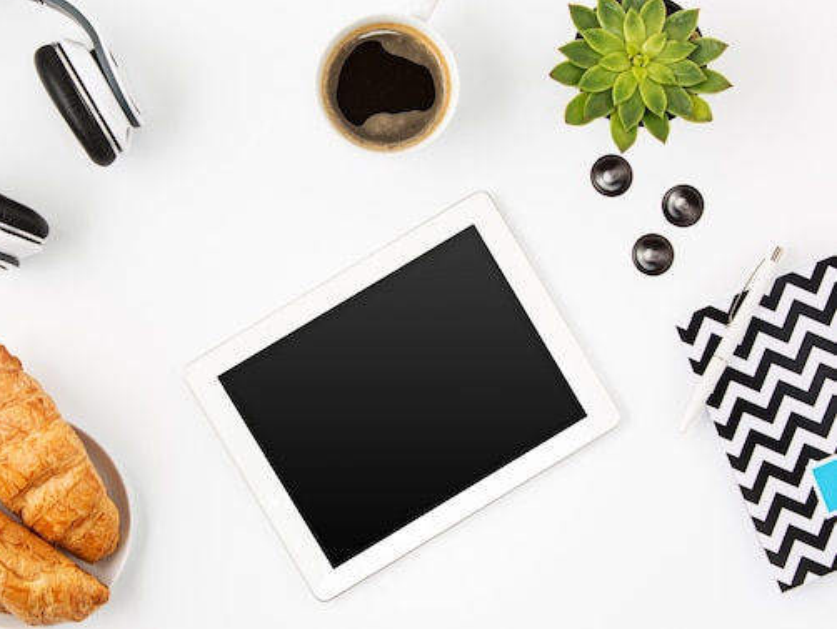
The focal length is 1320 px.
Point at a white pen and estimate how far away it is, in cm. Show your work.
Location: (732, 336)
Endpoints: (681, 431), (779, 247)
Apparent size = √((779 - 681)² + (431 - 247)²) = 208 px
True size ≈ 14.2 cm
Distance from the camera = focal length · true size / apparent size = 1320 · 14.2 / 208 = 90.1 cm
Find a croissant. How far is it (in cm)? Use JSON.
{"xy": [37, 459], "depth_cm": 85.3}
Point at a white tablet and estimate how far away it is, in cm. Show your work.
Location: (402, 396)
Endpoints: (252, 486), (552, 302)
Apparent size = √((552 - 252)² + (486 - 302)²) = 352 px
True size ≈ 24.1 cm
Distance from the camera = focal length · true size / apparent size = 1320 · 24.1 / 352 = 90.4 cm
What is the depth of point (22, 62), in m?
0.911
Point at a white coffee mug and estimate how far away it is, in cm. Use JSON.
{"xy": [390, 80], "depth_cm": 88.6}
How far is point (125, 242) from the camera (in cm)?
91.6
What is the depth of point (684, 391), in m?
0.922
